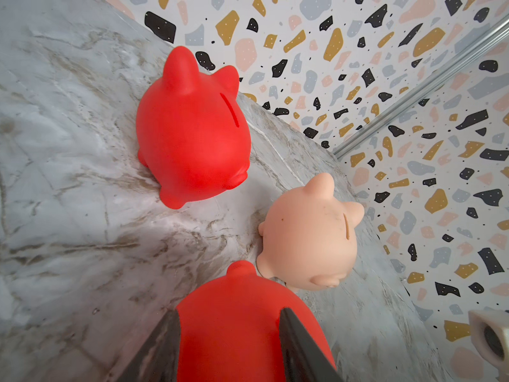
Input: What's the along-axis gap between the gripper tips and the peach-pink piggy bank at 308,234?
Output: Roughly 115 mm
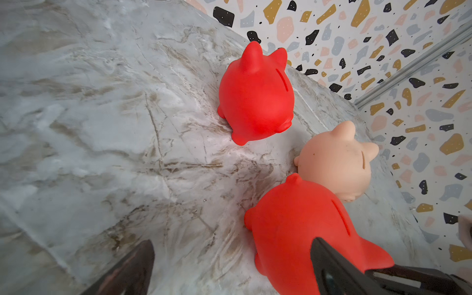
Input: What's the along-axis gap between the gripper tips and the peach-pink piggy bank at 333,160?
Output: Roughly 148 mm
